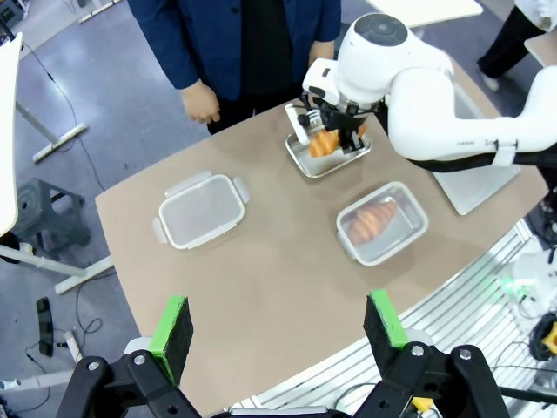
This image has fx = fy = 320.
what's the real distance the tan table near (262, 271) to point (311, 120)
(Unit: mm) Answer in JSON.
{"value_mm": 333}
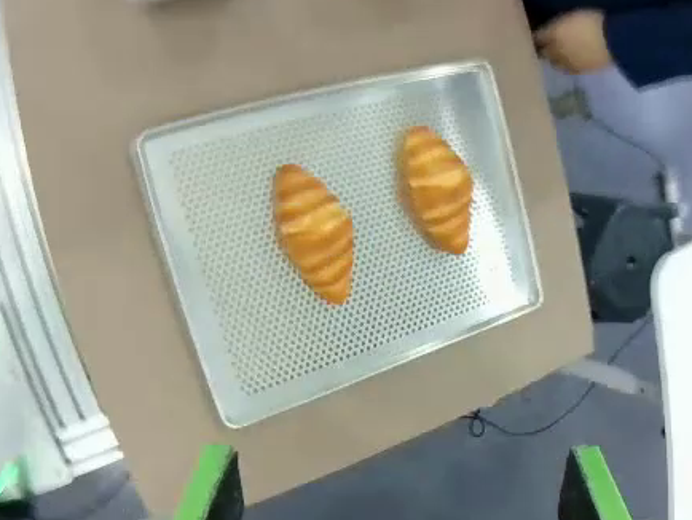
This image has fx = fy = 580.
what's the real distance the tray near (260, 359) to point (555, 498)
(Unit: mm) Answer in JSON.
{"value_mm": 1679}
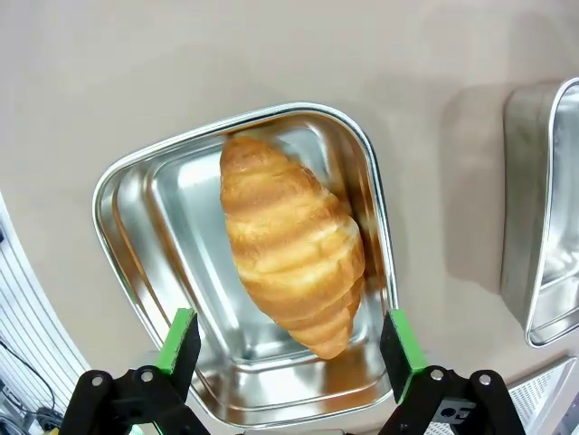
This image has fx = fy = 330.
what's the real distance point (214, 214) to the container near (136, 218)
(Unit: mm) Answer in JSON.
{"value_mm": 47}
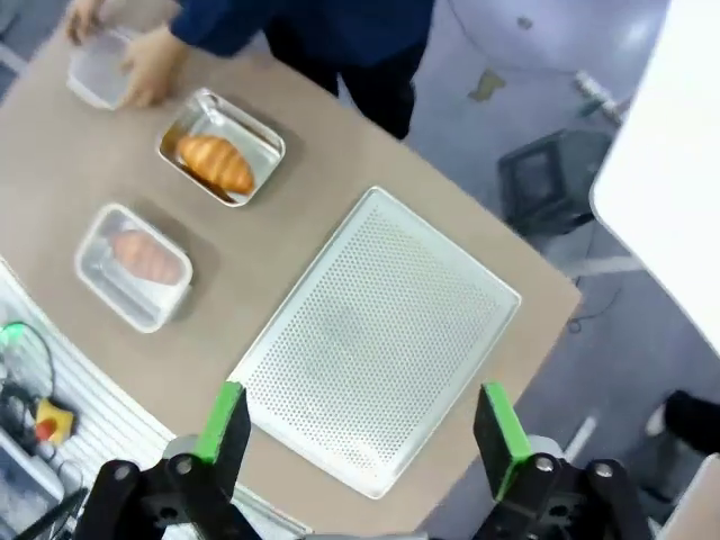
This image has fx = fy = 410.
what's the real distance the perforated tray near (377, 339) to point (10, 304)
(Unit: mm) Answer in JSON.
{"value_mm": 843}
